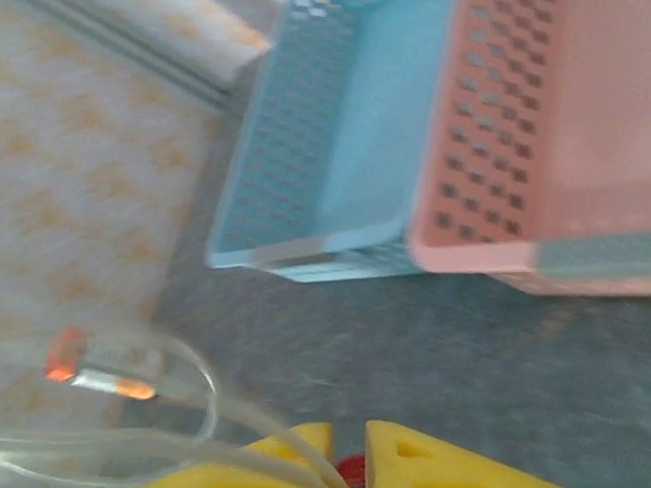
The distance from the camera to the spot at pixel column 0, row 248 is 67.2 cm.
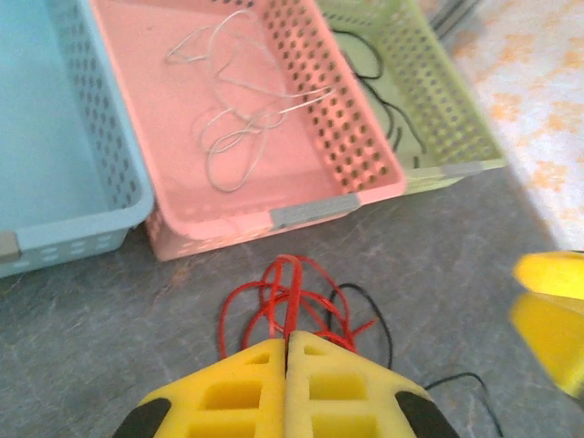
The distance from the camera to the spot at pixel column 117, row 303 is 24.3 cm.
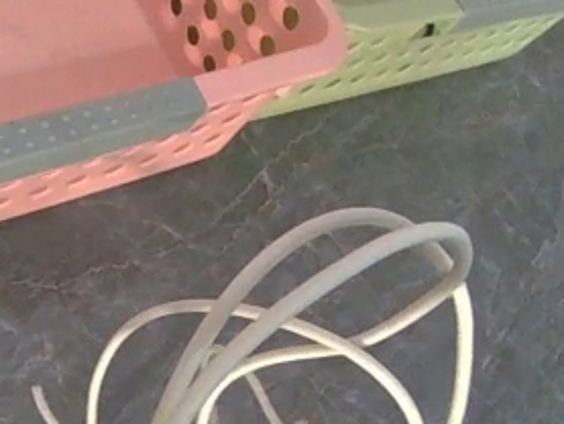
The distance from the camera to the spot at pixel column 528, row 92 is 45.5 cm.
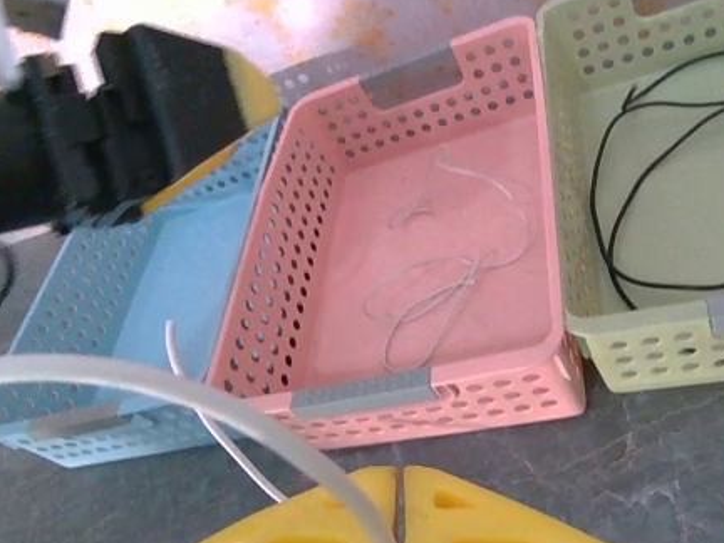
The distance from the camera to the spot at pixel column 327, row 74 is 59.7 cm.
